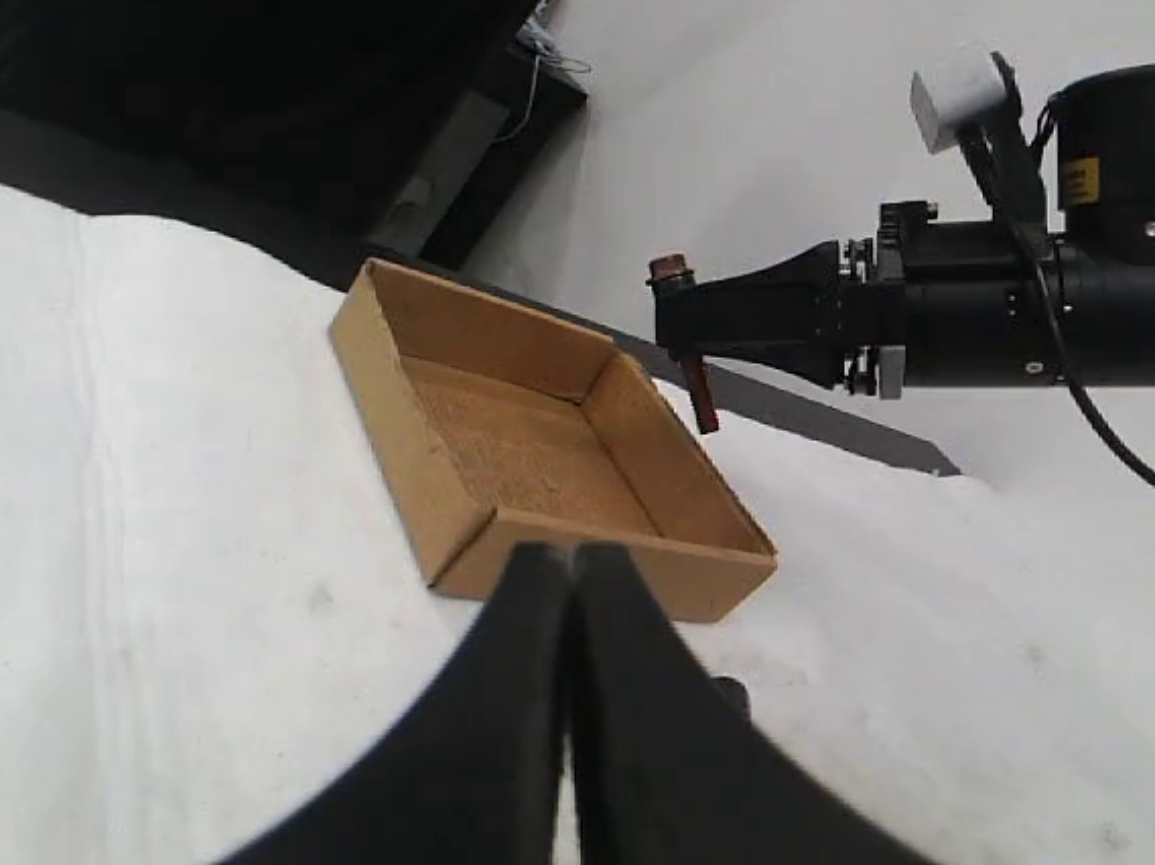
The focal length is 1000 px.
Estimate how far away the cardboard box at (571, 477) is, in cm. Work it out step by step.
Physical span ~ 18.2 cm
Edge pixels: (360, 409), (768, 541)
Span in pixels = sqrt((768 - 360)**2 + (541 - 409)**2) = 429 px
Distance = focal length * physical span / span in pixels = 1000 * 18.2 / 429 = 42.4 cm
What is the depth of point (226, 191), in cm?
49.9
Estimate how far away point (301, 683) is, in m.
0.275
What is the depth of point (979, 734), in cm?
49.2
